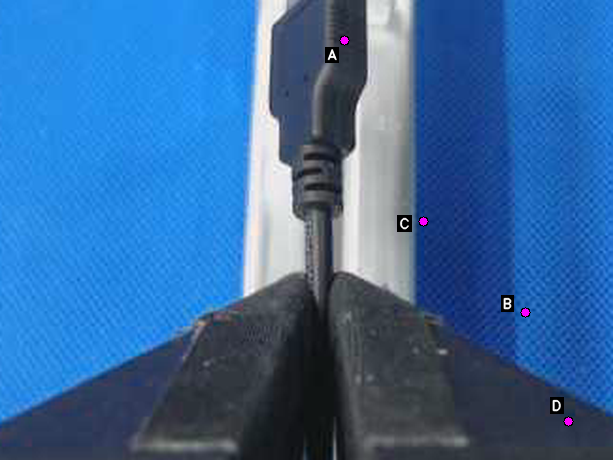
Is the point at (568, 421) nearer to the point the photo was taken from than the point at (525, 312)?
Yes
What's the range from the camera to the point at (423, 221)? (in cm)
Maybe 24.4 centimeters.
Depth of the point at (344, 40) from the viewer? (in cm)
About 16.8 centimeters from the camera.
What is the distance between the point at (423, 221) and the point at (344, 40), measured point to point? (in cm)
About 8.2 centimeters, straight-line.
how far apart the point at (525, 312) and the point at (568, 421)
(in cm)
Roughly 15.0 centimeters.
